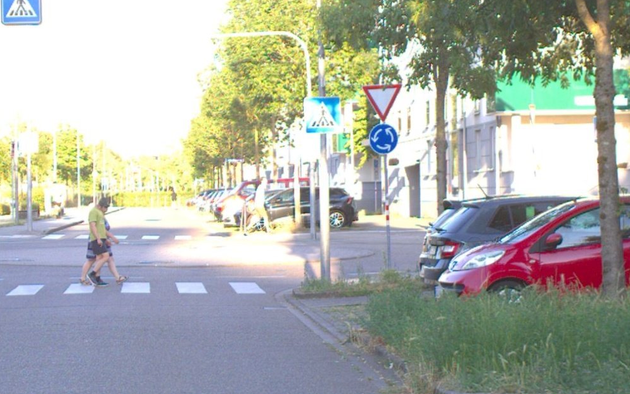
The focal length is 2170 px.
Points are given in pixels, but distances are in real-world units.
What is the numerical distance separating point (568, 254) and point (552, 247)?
187mm

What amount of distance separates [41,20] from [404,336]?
2305 cm

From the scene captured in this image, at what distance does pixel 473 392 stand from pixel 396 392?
1411 mm

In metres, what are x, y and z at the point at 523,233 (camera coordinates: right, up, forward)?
(2.45, -0.43, 25.79)

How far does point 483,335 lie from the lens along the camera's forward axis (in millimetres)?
16959

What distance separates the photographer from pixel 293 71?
6891 centimetres

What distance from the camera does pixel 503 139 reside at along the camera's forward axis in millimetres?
70113

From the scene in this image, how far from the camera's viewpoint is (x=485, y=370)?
16444 millimetres

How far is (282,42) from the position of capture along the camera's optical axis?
69.2 m

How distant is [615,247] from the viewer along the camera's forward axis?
80.6 feet

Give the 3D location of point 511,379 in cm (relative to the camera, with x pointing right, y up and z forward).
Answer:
(143, -132, 1592)

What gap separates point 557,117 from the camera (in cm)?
5921

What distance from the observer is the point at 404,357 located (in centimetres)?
1986

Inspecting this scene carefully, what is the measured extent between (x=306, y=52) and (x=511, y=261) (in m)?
48.9

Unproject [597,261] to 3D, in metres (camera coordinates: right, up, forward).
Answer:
(3.16, -0.73, 24.56)

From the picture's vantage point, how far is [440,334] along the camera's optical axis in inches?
682
